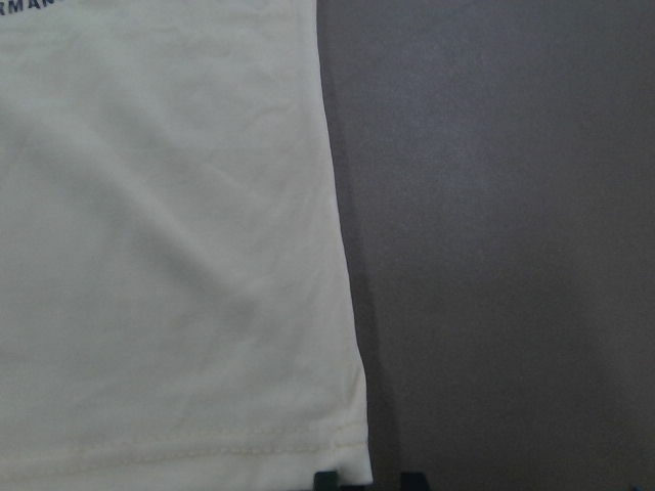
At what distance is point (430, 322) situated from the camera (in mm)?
177

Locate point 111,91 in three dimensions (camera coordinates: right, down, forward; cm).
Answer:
(-10.1, -7.1, 21.9)

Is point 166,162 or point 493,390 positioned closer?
point 493,390

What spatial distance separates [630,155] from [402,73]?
4.26 inches

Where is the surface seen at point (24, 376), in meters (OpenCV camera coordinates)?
(-0.108, 0.047, 0.166)

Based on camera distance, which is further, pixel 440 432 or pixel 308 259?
pixel 308 259

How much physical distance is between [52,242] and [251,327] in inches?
3.47

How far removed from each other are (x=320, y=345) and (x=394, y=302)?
0.033 m

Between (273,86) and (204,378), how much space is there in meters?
0.134

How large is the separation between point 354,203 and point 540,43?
5.13 inches

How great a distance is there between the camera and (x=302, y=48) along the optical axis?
0.231m

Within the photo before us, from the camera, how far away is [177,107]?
0.705 ft

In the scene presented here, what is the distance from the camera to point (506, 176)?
20.3cm

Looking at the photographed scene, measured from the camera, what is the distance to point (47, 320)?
175 millimetres

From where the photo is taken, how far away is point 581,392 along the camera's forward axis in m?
0.167

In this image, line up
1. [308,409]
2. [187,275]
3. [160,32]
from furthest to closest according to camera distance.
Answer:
[160,32] > [187,275] > [308,409]

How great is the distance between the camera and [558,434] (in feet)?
0.528

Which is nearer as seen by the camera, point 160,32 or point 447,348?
point 447,348

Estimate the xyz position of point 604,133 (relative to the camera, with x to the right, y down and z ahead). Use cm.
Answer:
(12.4, -5.0, 21.2)

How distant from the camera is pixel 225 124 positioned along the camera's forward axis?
0.211m

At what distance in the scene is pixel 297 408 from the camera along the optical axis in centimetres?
16.1

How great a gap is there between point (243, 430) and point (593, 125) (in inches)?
7.73

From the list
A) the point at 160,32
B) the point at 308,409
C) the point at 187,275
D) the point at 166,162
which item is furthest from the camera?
the point at 160,32
